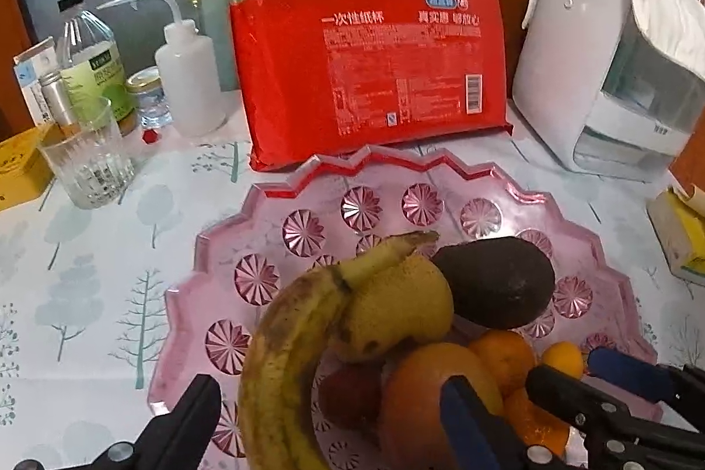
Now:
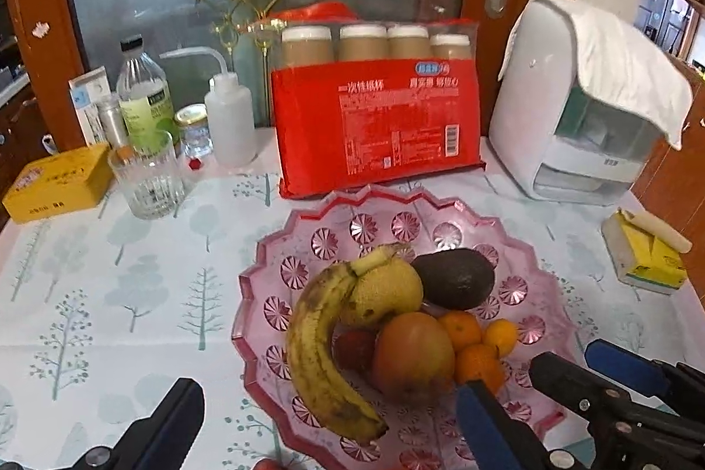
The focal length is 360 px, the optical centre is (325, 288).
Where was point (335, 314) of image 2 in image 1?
[315, 355]
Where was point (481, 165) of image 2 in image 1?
[507, 128]
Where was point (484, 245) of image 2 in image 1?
[531, 231]
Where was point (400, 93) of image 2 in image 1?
[406, 28]
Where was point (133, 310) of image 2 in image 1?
[62, 331]
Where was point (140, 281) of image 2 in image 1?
[73, 291]
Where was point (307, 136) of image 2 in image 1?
[281, 85]
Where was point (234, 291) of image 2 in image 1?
hidden
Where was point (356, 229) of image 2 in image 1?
[350, 210]
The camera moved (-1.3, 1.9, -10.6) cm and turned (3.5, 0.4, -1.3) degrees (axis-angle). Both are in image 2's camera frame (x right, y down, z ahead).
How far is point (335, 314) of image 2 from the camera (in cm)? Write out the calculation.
Same point in image 1: (315, 355)
Lens distortion: small
With the camera's turn undone = (315, 355) rotated by (-3.5, -0.4, 1.3) degrees = (311, 378)
Disparity in y = 378 - 314 = 64 px
Pixels from centre = 378 - 288 = 90 px
Depth = (focal length * move down - pixels from centre * move ahead) / disparity = (360 * 1.9 - 90 * (-10.6)) / 64 = (684 - (-954)) / 64 = 1638 / 64 = 25.6 cm
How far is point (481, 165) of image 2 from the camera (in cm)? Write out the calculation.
Same point in image 1: (507, 128)
Lens distortion: too large to triangulate
Depth ~ 48.2 cm
